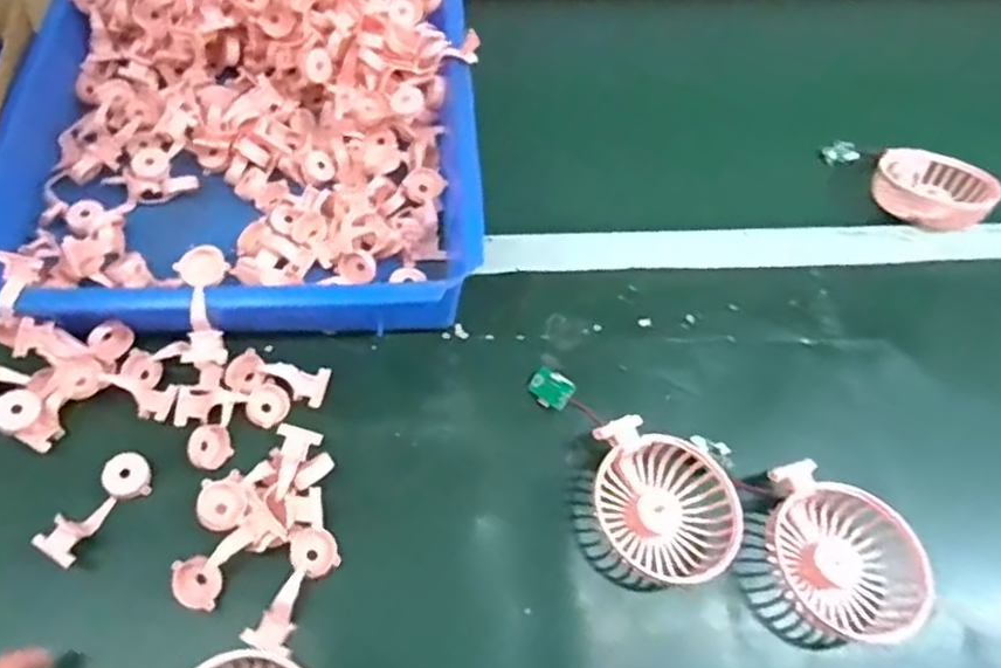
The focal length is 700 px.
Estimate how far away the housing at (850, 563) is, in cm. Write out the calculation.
Opposite edges: (770, 470), (915, 633)
Actual span ≈ 13.8 cm
Span in the image = √((915 - 770)² + (633 - 470)²) = 218 px
Distance = focal length × actual span / span in the image = 700 × 13.8 / 218 = 44.3 cm
